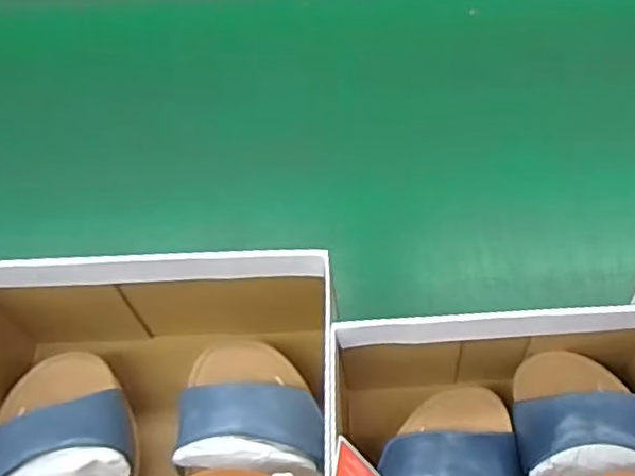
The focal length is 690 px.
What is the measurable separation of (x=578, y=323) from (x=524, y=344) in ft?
0.177

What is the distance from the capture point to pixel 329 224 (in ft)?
2.032

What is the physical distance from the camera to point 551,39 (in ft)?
2.348

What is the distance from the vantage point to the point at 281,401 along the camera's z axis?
1.475 ft

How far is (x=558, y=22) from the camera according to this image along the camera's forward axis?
2.348 feet

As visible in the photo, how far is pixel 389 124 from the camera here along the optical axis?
72.4 centimetres

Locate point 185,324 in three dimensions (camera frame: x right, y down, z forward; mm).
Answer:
(-96, 68, 550)

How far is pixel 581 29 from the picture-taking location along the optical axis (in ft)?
2.322

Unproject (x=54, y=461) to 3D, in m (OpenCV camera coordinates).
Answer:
(-0.152, 0.135, 0.433)

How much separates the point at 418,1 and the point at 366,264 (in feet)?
1.057

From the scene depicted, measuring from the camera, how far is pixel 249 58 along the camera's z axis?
695mm

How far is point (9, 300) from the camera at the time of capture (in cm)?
51.5

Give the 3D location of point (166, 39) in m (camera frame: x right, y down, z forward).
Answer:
(-0.136, -0.184, 0.705)

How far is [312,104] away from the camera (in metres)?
0.705
